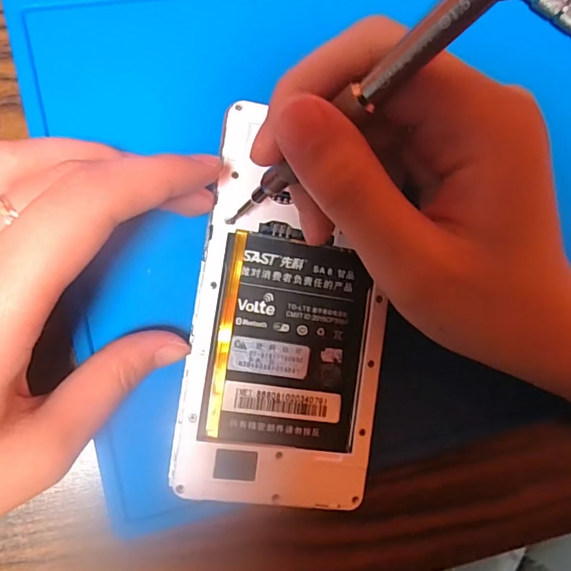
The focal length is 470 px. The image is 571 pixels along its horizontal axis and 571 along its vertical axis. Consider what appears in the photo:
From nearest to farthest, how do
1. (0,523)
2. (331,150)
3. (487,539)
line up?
(331,150), (0,523), (487,539)

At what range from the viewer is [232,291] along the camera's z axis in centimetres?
16.6

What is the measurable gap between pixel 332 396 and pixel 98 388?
0.265ft

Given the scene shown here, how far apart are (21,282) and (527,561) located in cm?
61.4

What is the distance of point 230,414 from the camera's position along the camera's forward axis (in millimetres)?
167

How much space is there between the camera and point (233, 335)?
167 millimetres

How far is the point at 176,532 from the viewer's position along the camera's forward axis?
171 millimetres

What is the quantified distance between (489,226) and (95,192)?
98 millimetres

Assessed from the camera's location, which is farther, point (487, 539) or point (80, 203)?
point (487, 539)

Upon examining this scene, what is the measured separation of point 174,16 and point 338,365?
14.3cm

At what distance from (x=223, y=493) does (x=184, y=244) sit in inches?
3.47

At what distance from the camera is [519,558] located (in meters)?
0.527

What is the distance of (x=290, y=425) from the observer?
17.0 centimetres

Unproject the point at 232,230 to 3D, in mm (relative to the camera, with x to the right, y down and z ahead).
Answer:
(-19, -20, 165)

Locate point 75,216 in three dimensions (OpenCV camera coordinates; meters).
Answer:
(-0.050, -0.016, 0.112)

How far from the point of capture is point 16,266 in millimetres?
108

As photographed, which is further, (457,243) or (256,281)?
(256,281)

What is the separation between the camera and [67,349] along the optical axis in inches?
6.38

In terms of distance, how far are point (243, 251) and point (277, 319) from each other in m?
0.028

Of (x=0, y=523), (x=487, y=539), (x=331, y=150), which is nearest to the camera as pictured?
(x=331, y=150)

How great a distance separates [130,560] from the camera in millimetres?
168

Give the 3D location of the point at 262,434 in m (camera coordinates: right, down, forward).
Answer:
(-0.008, 0.053, 0.168)

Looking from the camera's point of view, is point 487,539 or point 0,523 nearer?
point 0,523
